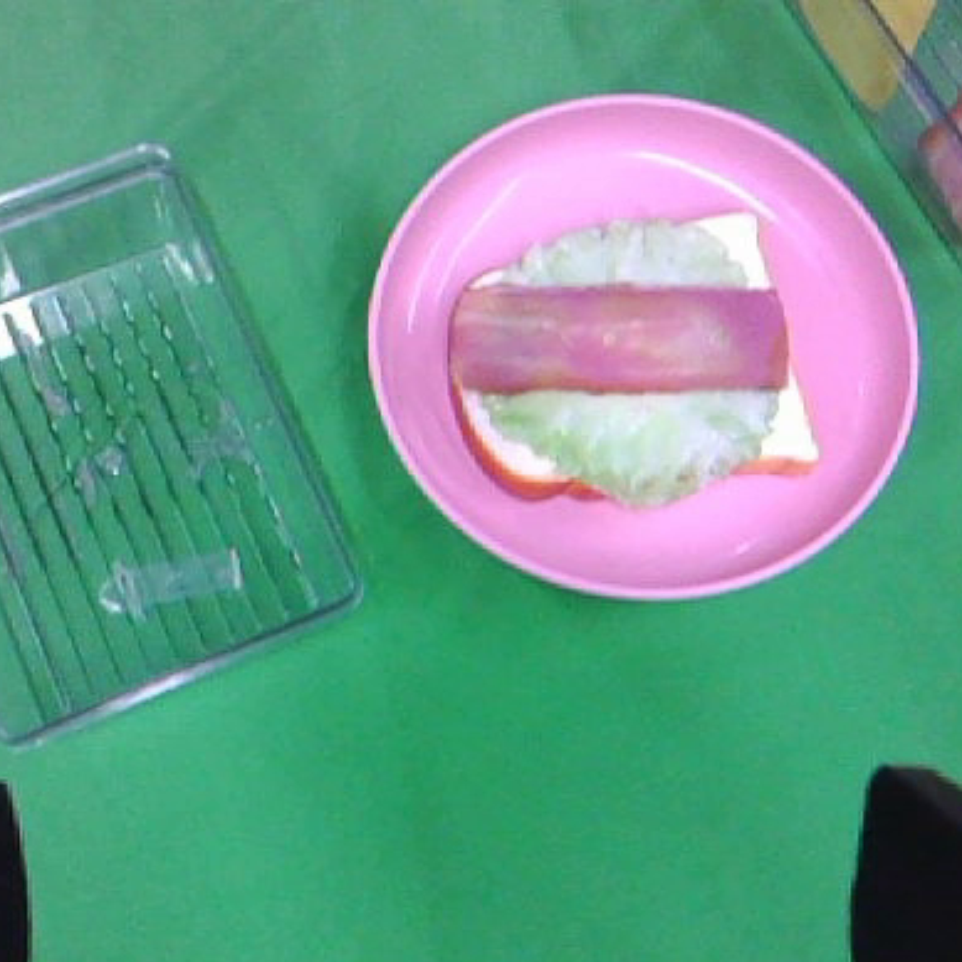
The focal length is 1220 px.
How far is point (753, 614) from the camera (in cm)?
47.4
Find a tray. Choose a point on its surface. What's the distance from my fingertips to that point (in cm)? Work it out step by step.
Where the fingertips would meet: pixel (437, 860), depth ≈ 12.1 cm
Tray: pixel (127, 520), depth ≈ 47.3 cm
Ahead = object depth − fingertip depth = 47.3 − 12.1 = 35.2 cm
Right of the fingertips ≈ -12.0 cm
Down from the fingertips ≈ -3.9 cm
Straight-line distance = √(ahead² + right² + down²) = √(35.2² + (-12.0)² + (-3.9)²) = 37.4 cm
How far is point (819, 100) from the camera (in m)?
0.53
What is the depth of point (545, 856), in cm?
44.8
